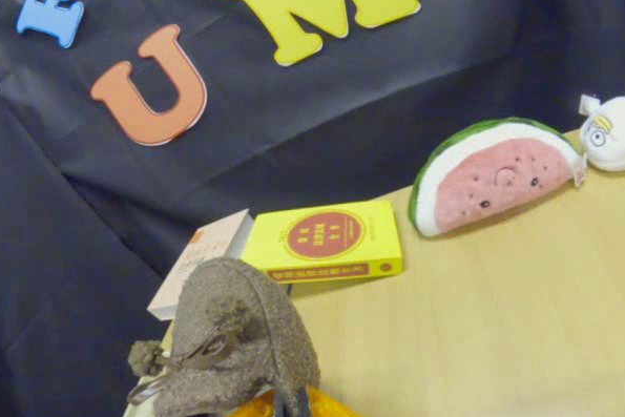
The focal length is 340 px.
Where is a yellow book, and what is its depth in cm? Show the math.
Pixel: (321, 243)
Opposite edges: (244, 249), (398, 236)
Size in the image = sqrt((398 - 244)**2 + (249 - 236)**2) = 155 px
Actual size ~ 25.8 cm
Distance = focal length * actual size / size in the image = 340 * 25.8 / 155 = 56.6 cm
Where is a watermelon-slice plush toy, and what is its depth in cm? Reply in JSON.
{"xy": [503, 162], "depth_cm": 42.9}
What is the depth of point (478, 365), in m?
0.331
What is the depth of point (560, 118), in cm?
61.1
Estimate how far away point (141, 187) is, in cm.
89.5
